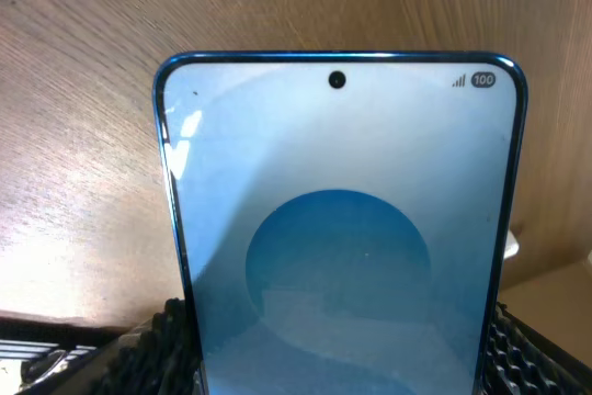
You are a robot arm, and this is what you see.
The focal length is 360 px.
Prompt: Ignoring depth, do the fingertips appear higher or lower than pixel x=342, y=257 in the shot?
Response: lower

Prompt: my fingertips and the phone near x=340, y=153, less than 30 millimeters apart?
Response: no

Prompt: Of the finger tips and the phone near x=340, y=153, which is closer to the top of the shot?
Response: the phone near x=340, y=153

